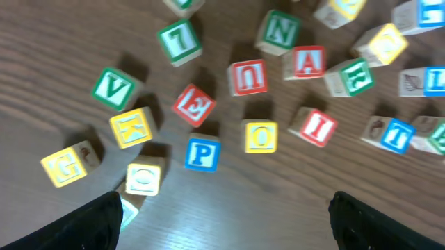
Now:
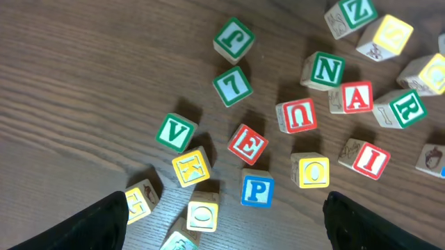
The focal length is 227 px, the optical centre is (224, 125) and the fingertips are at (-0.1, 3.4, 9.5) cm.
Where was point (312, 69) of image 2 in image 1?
[265, 28]
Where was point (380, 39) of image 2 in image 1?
[336, 3]
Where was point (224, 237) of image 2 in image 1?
[170, 203]
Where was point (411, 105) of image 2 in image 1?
[360, 74]
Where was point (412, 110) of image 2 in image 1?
[360, 79]
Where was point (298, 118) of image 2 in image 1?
[248, 80]
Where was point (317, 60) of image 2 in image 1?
[271, 18]
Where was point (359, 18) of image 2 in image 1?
out of view
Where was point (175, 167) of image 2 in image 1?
[113, 126]
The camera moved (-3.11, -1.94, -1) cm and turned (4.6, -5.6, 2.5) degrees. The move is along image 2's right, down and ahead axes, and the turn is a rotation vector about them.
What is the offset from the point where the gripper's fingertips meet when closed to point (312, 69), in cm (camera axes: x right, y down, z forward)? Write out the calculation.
In image 1: (265, 28)
Lens distortion: small
Without the rotation = (265, 28) rotated by (-4.6, 5.6, -2.5) degrees = (283, 45)
Shift in x = 283 - 312 = -29 px
Pixels from centre = 283 - 224 = 59 px
Depth = (focal length · move right - pixels from centre · move ahead) / shift = (227 · (-3.11) - 59 · (-1)) / (-29) = (-705.97 - (-59)) / (-29) = -646.97 / (-29) = 22.3 cm
Right of the camera = (x - centre x) · depth / focal length = (312 - 224) · 22.3 / 227 = 8.6 cm
Down from the camera = (y - centre y) · depth / focal length = (69 - 125) · 22.3 / 227 = -5.5 cm
Offset = (right, down, depth) - fingertips = (8.6, -5.5, 22.3) - (-0.1, 3.4, 9.5) = (8.7, -8.9, 12.8) cm
Between the fingers? no
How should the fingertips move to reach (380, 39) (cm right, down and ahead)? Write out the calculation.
In image 1: (336, 3)
Lens distortion: small
Without the rotation = (336, 3) rotated by (-4.6, 5.6, -2.5) degrees = (354, 15)
Shift in x = 354 - 380 = -26 px
Pixels from centre = 354 - 224 = 130 px
Depth = (focal length · move right - pixels from centre · move ahead) / shift = (227 · (-3.11) - 130 · (-1)) / (-26) = (-705.97 - (-130)) / (-26) = -575.97 / (-26) = 22.2 cm
Right of the camera ≈ 15.5 cm
Down from the camera ≈ -8.5 cm
Offset = (right, down, depth) - fingertips = (15.5, -8.5, 22.2) - (-0.1, 3.4, 9.5) = (15.6, -11.9, 12.7) cm
Between the fingers? no
